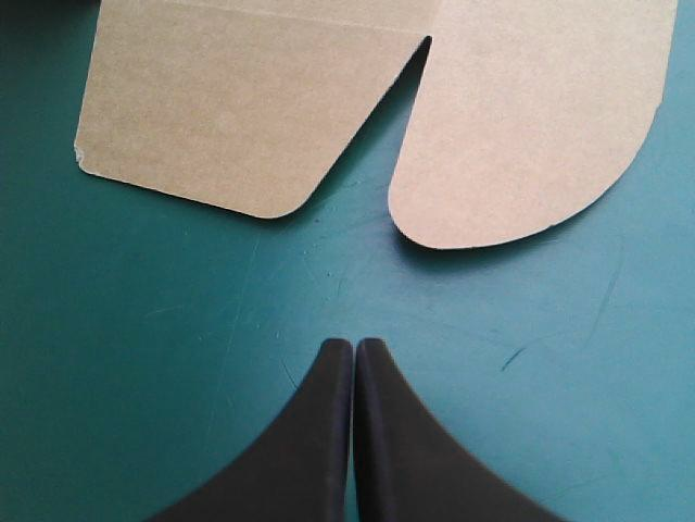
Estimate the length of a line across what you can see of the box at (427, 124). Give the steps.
Real size: about 24.9 cm
Edge pixels: (79, 124), (649, 124)
Size in pixels = 649 - 79 = 570 px
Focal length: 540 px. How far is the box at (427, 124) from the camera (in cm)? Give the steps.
Depth = focal length * real size / size in pixels = 540 * 24.9 / 570 = 23.6 cm
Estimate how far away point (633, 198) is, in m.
0.203
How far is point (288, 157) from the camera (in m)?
0.237
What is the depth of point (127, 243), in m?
0.235
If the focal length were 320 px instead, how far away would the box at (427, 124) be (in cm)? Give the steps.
Depth = focal length * real size / size in pixels = 320 * 24.9 / 570 = 14.0 cm
